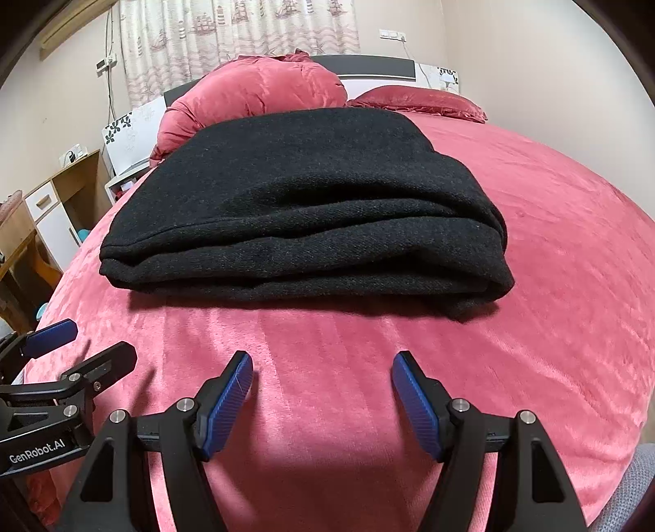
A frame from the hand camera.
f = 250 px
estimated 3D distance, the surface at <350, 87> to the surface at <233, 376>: 207 centimetres.
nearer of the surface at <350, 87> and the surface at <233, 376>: The surface at <233, 376>.
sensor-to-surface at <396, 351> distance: 12 centimetres.
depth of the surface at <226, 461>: 9 centimetres.
